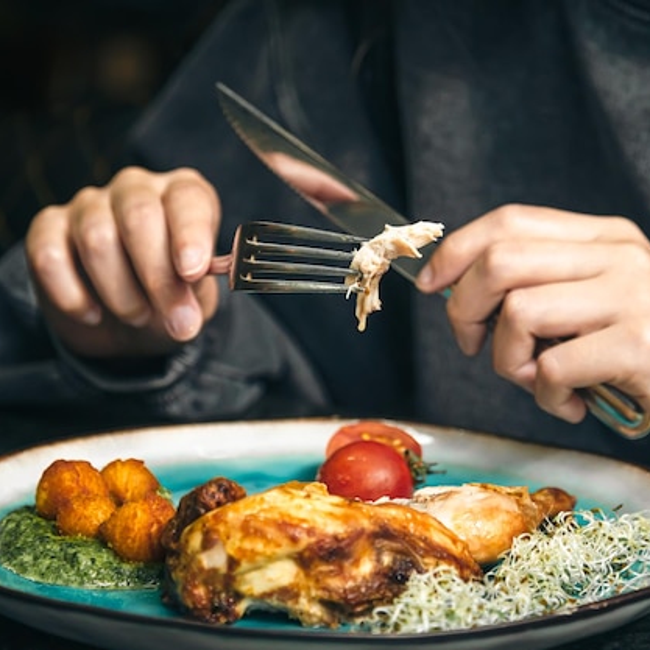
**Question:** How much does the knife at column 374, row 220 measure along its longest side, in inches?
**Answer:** Maybe 9.0 in.

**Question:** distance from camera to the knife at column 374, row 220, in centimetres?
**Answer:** I'd estimate 72.7 cm.

